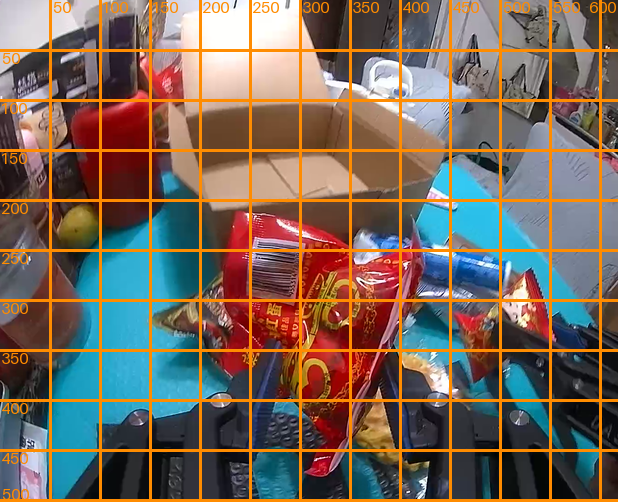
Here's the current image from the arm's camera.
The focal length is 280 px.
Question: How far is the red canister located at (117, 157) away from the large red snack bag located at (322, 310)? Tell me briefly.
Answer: Looks like 0.275 m.

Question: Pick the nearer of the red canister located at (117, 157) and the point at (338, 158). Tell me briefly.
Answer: The red canister located at (117, 157) is nearer.

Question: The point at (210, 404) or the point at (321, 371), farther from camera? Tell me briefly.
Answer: The more distant is the point at (321, 371).

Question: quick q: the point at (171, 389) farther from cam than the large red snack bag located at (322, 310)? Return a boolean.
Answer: true

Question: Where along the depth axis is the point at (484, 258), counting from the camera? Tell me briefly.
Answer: 0.205 m from the camera.

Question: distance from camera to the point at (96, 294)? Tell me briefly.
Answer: 0.221 m from the camera.

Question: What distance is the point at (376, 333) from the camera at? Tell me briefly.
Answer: I'd say 0.088 m.

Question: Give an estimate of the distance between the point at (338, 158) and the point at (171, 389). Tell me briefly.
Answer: Around 0.398 m, point to point.

